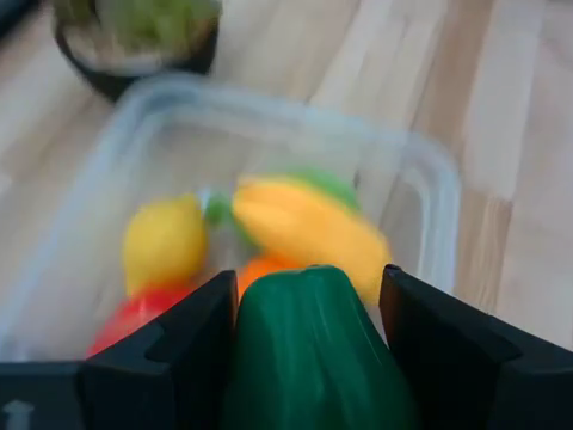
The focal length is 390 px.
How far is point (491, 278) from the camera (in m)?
0.23
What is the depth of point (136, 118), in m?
0.19
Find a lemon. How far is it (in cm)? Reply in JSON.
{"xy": [165, 237], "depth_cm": 19.0}
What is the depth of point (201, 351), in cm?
7.1
